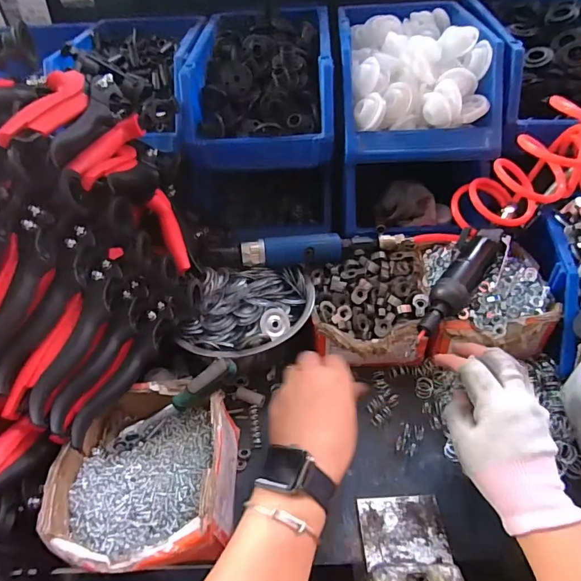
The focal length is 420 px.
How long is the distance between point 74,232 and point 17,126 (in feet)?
0.330

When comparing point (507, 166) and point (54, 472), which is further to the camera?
point (507, 166)

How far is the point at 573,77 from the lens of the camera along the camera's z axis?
1.880 ft

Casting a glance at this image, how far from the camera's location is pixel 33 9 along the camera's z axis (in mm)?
808

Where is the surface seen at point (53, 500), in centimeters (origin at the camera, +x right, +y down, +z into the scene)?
(-19.8, 17.6, 35.6)

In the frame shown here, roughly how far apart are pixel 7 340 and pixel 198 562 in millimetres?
241

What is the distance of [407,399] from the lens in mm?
490

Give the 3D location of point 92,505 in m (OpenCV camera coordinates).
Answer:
(-0.174, 0.189, 0.375)

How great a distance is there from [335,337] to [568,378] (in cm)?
25.0

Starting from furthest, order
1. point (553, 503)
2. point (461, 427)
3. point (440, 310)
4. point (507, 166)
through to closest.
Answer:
1. point (507, 166)
2. point (440, 310)
3. point (461, 427)
4. point (553, 503)

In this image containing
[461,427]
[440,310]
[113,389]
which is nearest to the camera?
[461,427]

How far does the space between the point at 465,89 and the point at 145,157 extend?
16.51 inches

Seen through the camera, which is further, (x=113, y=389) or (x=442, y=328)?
(x=442, y=328)

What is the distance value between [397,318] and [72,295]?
34.4cm

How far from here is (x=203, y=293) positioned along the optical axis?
0.507 m

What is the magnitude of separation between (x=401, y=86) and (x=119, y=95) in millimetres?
348

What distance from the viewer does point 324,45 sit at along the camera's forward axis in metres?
0.587

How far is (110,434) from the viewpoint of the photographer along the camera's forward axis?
0.440 meters

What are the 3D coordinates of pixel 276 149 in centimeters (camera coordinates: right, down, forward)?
(-1.9, -18.9, 56.5)

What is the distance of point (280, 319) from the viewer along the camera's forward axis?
1.603 feet

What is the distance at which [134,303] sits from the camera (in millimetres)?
443

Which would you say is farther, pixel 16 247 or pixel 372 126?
pixel 372 126

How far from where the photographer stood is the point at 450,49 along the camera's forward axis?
22.09 inches
